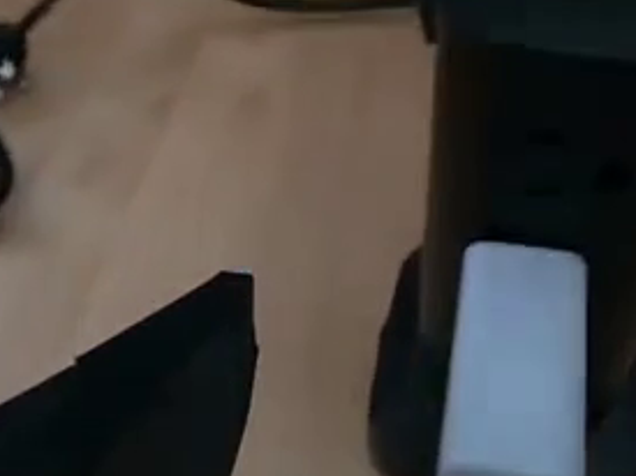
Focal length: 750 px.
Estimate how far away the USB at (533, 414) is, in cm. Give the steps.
True span ≈ 2.3 cm
Edge pixels: (445, 405), (585, 420)
Span in the image = √((585 - 445)² + (420 - 405)²) = 141 px
Depth = focal length × true span / span in the image = 750 × 2.3 / 141 = 12.2 cm
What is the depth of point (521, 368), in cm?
12.4
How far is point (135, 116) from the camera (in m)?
0.332
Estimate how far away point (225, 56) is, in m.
0.365
